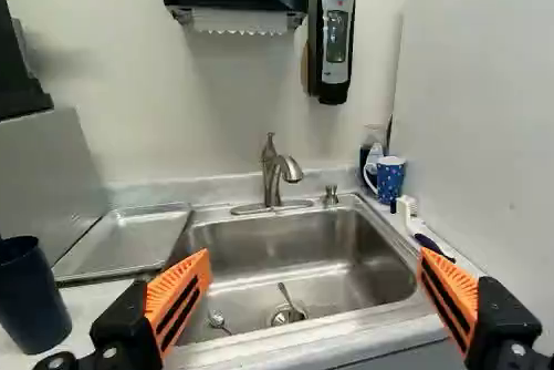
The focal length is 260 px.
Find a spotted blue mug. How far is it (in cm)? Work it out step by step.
Position in the image: (392, 167)
Edges: (378, 199), (387, 157)
Span in pixels = √((387 - 378)² + (199 - 157)²) = 43 px
Real span ≈ 13.9 cm
Depth = focal length · real span / span in pixels = 260 · 13.9 / 43 = 84.0 cm
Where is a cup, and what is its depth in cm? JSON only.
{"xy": [10, 273], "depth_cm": 34.2}
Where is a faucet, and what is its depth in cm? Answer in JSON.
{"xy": [271, 180], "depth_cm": 77.9}
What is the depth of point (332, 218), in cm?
85.5
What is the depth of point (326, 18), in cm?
68.7
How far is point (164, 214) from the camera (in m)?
0.809
